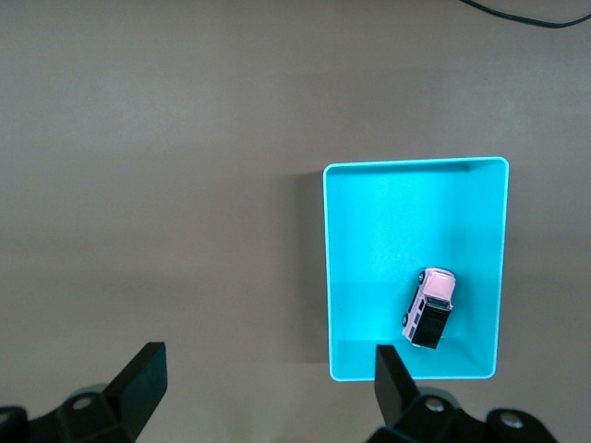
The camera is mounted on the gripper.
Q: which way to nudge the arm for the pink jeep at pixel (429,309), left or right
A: Right, judging by the image.
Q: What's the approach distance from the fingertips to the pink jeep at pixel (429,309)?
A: Looks like 0.368m.
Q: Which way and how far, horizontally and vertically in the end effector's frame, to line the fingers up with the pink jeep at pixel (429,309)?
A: It's 0.217m right and 0.117m down.
